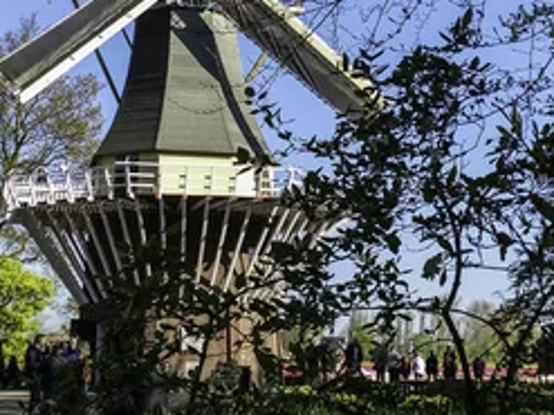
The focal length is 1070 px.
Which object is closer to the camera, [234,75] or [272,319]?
[272,319]

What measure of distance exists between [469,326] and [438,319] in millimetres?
102

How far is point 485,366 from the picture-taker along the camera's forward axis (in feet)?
9.87

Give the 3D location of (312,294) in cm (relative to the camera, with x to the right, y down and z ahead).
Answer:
(10, 23, 288)

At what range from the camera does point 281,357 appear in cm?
285

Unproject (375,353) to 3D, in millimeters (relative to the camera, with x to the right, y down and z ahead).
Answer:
(252, 370, 2735)

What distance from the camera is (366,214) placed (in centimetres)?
277

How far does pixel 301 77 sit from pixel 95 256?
17505 millimetres

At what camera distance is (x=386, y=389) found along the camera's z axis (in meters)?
2.90

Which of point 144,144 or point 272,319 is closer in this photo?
point 272,319

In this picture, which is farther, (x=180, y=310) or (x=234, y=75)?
(x=234, y=75)

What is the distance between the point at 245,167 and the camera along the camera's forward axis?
11.0 feet

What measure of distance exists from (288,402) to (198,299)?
0.38m

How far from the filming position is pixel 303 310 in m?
2.84

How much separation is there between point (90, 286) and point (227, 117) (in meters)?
4.37

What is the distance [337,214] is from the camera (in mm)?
3040

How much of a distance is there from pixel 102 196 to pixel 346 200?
18149 mm

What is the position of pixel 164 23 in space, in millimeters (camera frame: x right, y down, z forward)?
(-2444, -4012, 23112)

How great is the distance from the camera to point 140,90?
23161 millimetres

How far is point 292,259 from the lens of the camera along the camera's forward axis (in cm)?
281

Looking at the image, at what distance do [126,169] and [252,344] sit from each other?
18000 mm
